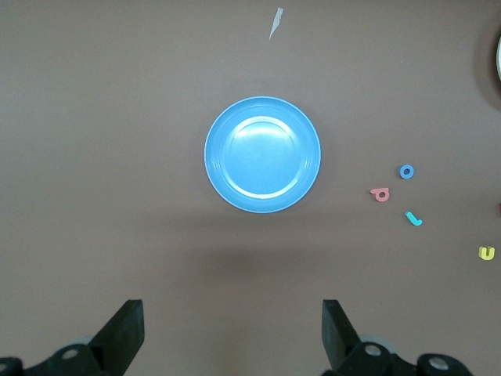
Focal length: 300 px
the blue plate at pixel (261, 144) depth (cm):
53.1
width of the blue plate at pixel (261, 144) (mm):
197
